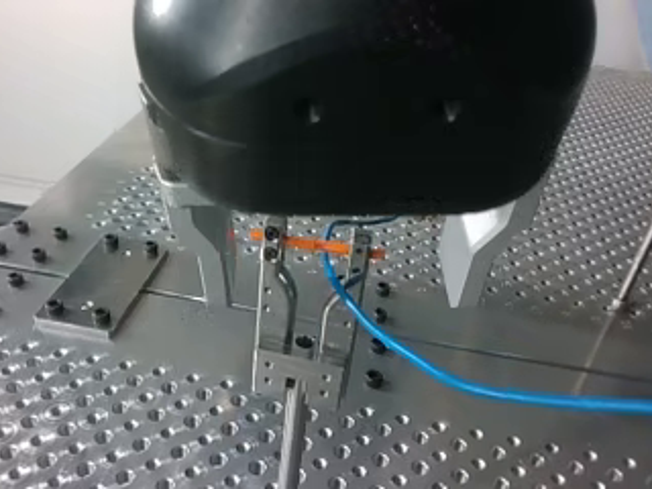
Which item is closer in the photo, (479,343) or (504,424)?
(504,424)

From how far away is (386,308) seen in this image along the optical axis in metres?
0.424

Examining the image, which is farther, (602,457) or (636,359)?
(636,359)

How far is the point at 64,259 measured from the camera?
43.0 cm

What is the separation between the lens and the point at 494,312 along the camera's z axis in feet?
1.416

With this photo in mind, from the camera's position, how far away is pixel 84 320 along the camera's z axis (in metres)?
0.372

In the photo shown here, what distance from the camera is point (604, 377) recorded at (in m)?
0.389

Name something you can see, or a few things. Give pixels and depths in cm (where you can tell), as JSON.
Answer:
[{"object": "bolted plate", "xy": [100, 292], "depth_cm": 39.7}, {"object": "cable", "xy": [467, 384]}, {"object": "clip", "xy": [288, 302], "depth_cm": 19.3}]

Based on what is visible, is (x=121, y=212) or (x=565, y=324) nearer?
(x=565, y=324)

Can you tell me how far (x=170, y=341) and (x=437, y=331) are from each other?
0.172 metres

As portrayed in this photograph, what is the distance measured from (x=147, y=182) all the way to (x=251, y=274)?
161 millimetres

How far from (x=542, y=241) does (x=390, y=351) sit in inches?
8.06

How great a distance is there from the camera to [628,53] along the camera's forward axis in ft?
3.857

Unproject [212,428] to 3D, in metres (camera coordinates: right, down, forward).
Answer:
(-0.060, 0.097, 0.321)

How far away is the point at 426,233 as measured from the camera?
51.3cm

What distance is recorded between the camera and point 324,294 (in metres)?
0.429

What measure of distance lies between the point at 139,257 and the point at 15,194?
1556 millimetres

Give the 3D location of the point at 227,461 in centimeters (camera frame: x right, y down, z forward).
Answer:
(-4.9, 10.9, 30.5)
